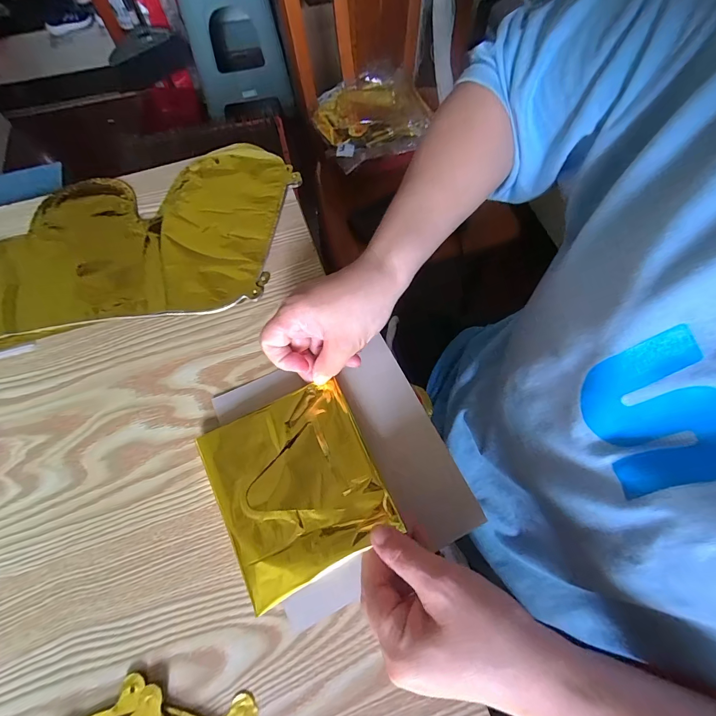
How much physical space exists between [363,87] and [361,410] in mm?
881

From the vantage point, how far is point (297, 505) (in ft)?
0.871

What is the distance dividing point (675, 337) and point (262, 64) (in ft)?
6.206

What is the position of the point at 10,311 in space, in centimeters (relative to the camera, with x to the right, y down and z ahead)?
(-34.4, -4.6, 35.6)

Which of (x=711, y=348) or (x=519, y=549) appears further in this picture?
(x=519, y=549)

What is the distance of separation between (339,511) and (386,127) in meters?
0.828

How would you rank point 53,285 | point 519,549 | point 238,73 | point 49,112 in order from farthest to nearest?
1. point 49,112
2. point 238,73
3. point 53,285
4. point 519,549

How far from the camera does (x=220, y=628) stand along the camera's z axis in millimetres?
260

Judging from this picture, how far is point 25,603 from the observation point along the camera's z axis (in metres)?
0.269

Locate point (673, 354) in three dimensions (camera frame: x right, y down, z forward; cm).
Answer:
(15.5, -0.2, 17.7)

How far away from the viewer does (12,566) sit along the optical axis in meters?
0.279

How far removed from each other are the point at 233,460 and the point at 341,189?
86.3 centimetres

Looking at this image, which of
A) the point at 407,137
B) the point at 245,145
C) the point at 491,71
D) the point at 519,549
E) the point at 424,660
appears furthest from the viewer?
the point at 407,137

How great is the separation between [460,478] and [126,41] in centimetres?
206.1

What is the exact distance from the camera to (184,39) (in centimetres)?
141.3

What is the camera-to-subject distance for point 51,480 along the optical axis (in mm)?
302

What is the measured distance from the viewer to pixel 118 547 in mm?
282

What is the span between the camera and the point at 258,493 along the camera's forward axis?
0.903ft

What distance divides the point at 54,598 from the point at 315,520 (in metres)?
0.208

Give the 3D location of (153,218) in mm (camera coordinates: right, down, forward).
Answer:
(-227, -155, 400)

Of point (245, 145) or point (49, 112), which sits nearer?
point (245, 145)

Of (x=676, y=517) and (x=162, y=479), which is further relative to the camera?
(x=162, y=479)

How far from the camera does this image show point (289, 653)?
0.835 ft
